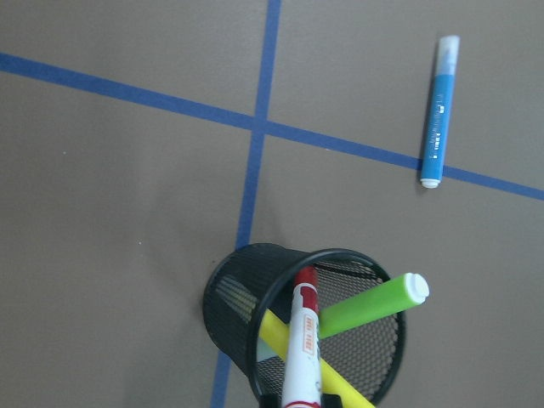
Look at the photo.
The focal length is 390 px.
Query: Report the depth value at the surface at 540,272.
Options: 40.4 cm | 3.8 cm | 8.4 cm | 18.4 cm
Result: 40.4 cm
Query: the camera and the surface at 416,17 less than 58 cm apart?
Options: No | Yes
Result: Yes
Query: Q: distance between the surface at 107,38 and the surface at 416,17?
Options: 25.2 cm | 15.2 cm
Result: 25.2 cm
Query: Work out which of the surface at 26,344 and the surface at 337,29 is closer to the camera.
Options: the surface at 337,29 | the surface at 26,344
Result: the surface at 26,344
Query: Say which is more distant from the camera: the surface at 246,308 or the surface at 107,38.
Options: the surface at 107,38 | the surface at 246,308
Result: the surface at 107,38
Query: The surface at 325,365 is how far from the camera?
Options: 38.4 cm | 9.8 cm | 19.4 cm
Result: 19.4 cm
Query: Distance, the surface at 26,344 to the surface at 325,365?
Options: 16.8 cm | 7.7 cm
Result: 16.8 cm
